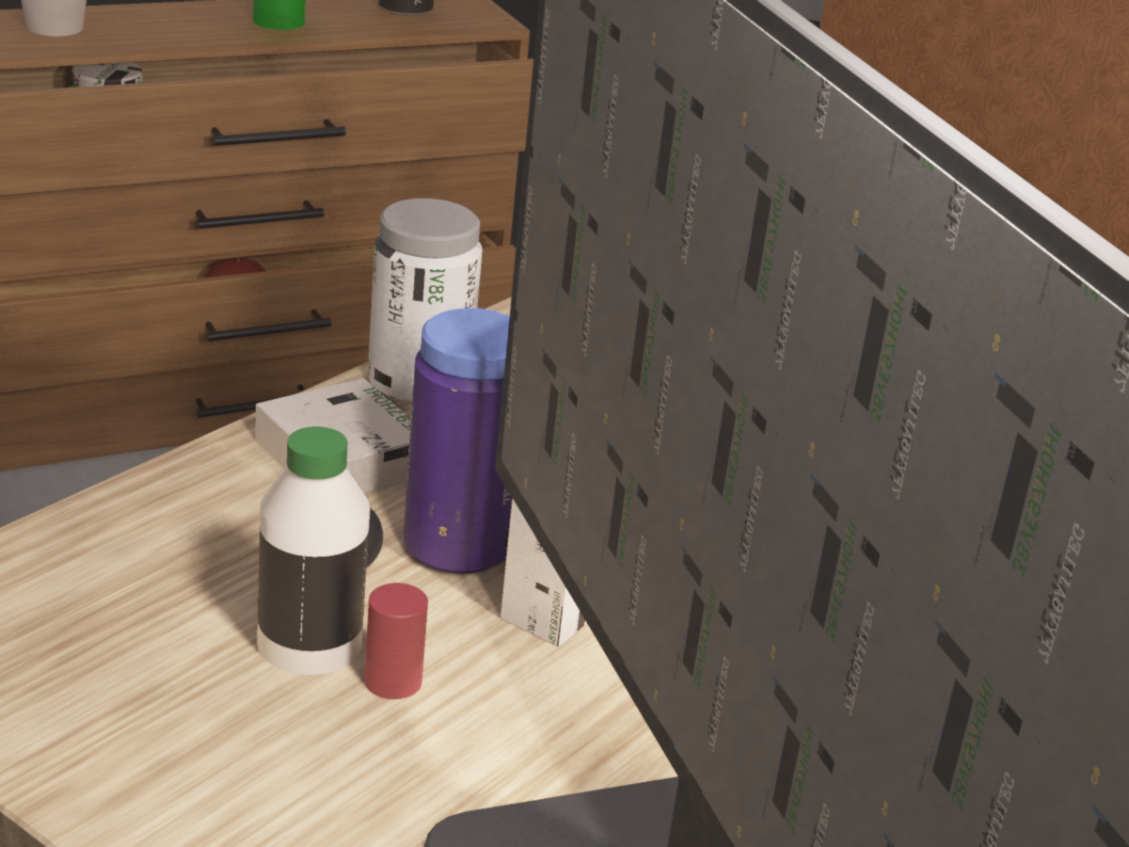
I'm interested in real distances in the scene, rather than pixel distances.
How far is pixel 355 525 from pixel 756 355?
1.082 feet

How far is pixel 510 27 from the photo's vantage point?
88.04 inches

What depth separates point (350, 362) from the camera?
2340 millimetres

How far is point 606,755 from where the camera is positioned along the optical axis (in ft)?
3.080

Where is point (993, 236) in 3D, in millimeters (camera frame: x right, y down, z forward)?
(119, -52, 522)

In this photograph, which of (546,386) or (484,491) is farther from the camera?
(484,491)

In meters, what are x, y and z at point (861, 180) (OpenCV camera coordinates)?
(0.093, -0.076, 0.588)

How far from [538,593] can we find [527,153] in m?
0.251

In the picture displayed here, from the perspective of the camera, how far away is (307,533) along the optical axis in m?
0.928

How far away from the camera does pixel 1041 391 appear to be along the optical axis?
0.507 meters

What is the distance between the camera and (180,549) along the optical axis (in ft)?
3.471

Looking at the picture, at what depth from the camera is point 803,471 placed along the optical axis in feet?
2.107

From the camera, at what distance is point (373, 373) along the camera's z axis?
1.226m

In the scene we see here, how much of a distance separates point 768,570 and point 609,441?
0.155m

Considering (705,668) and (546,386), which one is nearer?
(705,668)

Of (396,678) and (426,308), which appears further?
(426,308)

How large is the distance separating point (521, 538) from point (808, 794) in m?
0.361
